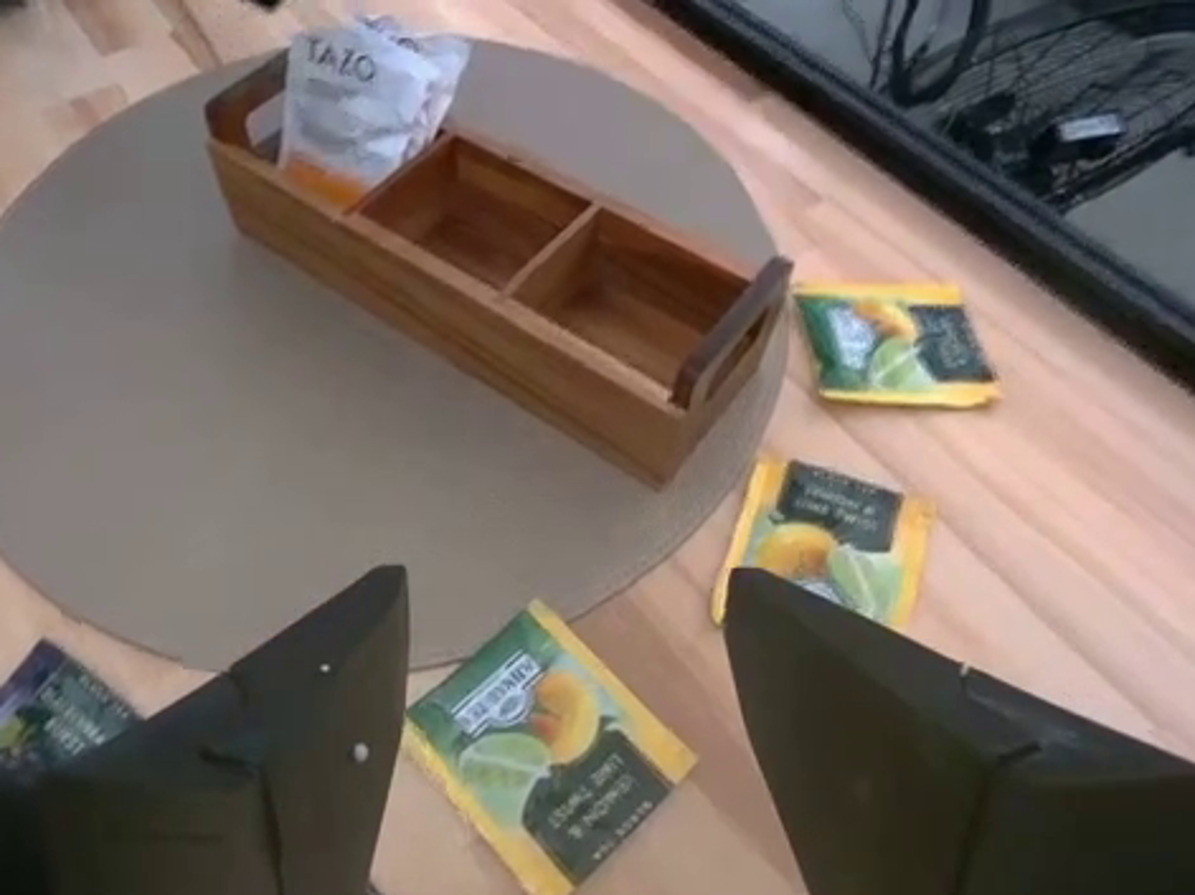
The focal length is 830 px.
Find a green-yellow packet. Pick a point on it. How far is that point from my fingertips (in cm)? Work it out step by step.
Where the fingertips would meet: pixel (582, 603), depth ≈ 10.9 cm
Green-yellow packet: pixel (549, 756), depth ≈ 26.4 cm
Ahead = object depth - fingertip depth = 26.4 - 10.9 = 15.5 cm
Right of the fingertips ≈ 0.5 cm
Down from the fingertips ≈ 7.6 cm
Straight-line distance = sqrt(ahead^2 + right^2 + down^2) = sqrt(15.5^2 + 0.5^2 + 7.6^2) = 17.3 cm
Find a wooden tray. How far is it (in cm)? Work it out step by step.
Position in the image: (577, 305)
Opposite edges: (437, 349), (516, 156)
Span in pixels = sqrt((516 - 437)^2 + (349 - 156)^2) = 209 px
Actual span ≈ 8.8 cm
Depth = focal length * actual span / span in pixels = 830 * 8.8 / 209 = 34.9 cm
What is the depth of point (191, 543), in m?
0.309
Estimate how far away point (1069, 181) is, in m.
1.114
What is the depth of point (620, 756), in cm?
26.3
